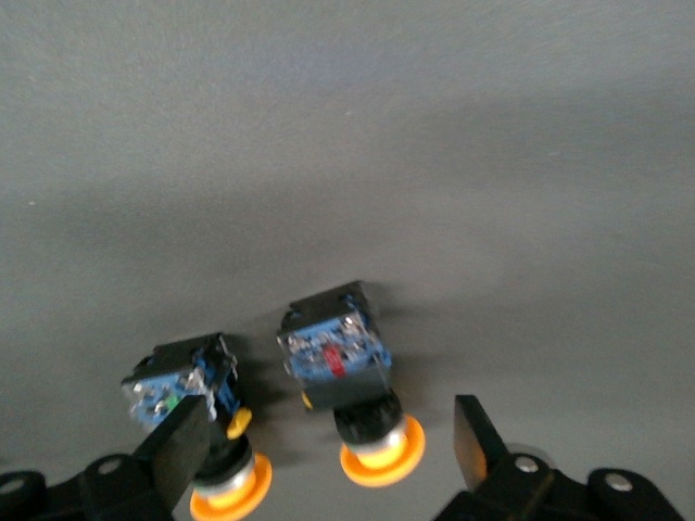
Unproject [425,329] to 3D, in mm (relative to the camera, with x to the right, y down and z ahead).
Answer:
(33, 30, 184)

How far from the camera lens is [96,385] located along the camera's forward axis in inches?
7.84

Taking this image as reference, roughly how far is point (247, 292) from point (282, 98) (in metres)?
0.08

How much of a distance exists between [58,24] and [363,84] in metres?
0.10

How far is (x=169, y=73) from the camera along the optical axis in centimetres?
14.6

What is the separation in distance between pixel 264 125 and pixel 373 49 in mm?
46

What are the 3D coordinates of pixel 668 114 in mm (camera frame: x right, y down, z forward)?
(113, -53, 148)

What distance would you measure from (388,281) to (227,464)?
0.11 meters

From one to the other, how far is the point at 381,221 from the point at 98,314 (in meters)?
0.13

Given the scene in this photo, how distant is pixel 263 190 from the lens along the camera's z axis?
16.2cm

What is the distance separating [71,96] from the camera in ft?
0.49

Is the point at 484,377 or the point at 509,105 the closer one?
the point at 509,105

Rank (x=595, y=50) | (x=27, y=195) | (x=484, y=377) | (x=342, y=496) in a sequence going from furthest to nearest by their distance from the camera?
1. (x=342, y=496)
2. (x=484, y=377)
3. (x=27, y=195)
4. (x=595, y=50)

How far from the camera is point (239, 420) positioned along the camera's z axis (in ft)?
0.60

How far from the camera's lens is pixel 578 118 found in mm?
149

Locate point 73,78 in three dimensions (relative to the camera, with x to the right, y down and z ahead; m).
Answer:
(-0.098, -0.065, 0.147)

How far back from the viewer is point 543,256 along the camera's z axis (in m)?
0.17

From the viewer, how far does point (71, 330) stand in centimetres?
18.7

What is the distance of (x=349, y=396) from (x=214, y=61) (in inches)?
5.32

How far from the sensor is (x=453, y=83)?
0.15 meters

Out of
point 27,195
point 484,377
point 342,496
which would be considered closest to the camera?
point 27,195

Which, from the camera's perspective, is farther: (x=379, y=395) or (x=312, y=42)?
(x=379, y=395)
